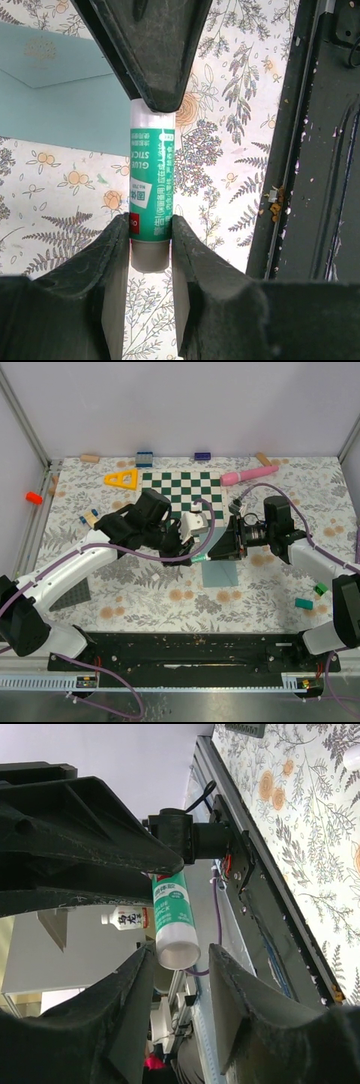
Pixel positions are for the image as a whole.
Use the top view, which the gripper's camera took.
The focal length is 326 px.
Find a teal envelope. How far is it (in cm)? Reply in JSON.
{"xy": [6, 88], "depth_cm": 31.5}
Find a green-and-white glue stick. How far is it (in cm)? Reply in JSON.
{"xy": [151, 185], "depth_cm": 13.4}
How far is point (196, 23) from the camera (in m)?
0.118
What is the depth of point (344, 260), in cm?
35.8
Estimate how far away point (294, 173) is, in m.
0.353
